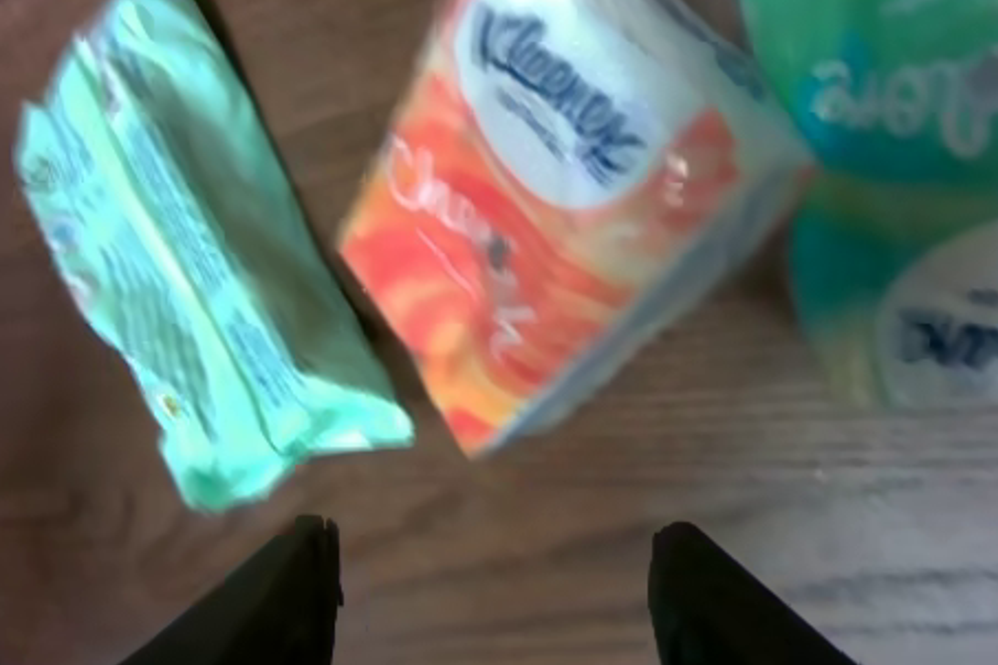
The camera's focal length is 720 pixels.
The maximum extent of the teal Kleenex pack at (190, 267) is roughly 4.4 in.
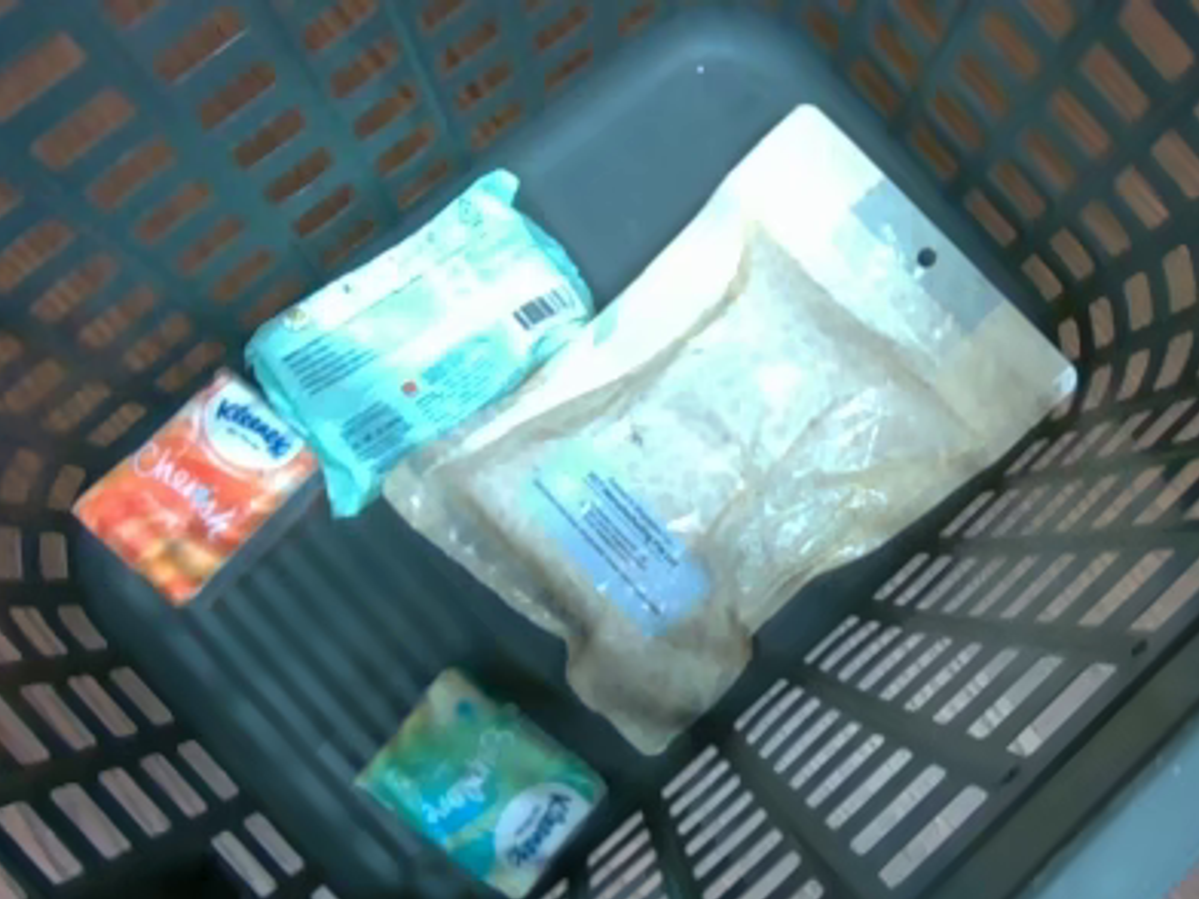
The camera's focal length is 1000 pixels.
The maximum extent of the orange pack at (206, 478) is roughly 2.8 in.
